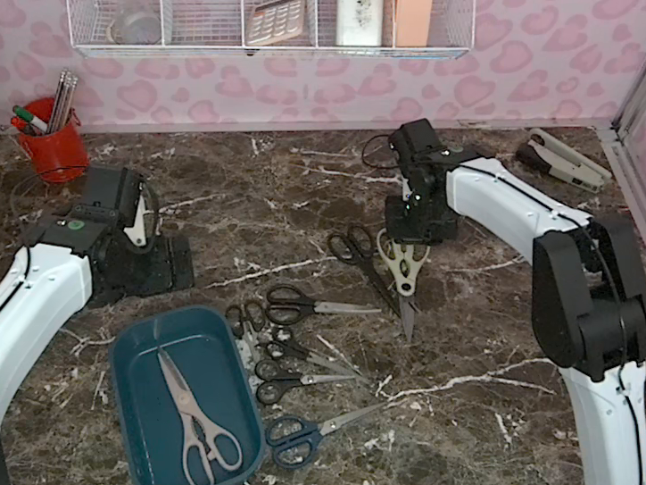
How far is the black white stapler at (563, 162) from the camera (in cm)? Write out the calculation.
Physical span ~ 14.9 cm
Edges: (524, 138), (602, 185)
Span in pixels = sqrt((602 - 524)**2 + (185 - 138)**2) = 91 px
Focal length ~ 670 px
Depth = focal length * physical span / span in pixels = 670 * 14.9 / 91 = 109.7 cm
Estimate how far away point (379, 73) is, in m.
1.187
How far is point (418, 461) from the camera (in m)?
0.855
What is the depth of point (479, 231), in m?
1.084
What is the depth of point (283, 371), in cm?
93.2
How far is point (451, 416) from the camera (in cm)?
89.1
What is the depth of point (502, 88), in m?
1.216
